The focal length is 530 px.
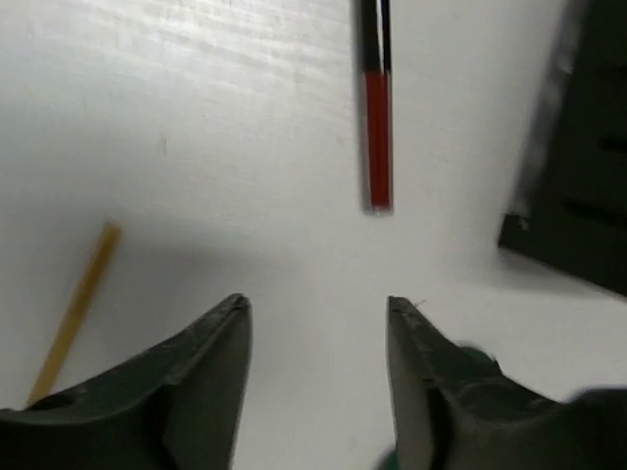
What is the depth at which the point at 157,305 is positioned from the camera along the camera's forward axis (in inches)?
9.43

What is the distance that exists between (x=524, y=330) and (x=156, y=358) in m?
0.27

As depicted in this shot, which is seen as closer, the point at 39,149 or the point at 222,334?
the point at 222,334

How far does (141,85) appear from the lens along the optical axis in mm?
215

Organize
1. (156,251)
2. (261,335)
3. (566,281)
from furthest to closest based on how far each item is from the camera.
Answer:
1. (566,281)
2. (261,335)
3. (156,251)

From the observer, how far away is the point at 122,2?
8.12 inches

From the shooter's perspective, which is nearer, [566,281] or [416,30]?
[416,30]

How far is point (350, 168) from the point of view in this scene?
0.25m

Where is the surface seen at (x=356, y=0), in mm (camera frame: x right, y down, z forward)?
(19, -103, 234)

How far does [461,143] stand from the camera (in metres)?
0.27

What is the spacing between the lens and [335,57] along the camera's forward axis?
238mm

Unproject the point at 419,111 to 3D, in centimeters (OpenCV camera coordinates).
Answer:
(5.2, -6.0, 25.8)

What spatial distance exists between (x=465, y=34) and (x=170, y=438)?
0.24 m

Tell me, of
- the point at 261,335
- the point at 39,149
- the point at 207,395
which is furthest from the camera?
the point at 261,335

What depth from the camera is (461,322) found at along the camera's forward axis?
0.981ft

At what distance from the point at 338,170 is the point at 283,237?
0.134 feet

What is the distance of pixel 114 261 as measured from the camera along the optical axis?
22.8cm

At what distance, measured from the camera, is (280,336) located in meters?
0.26

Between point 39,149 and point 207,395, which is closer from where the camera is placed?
point 207,395

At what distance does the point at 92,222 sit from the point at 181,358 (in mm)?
145

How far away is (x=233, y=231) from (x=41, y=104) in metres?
0.09

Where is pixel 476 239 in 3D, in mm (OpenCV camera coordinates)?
(90, 3, 288)

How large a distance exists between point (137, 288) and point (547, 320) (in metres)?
0.24
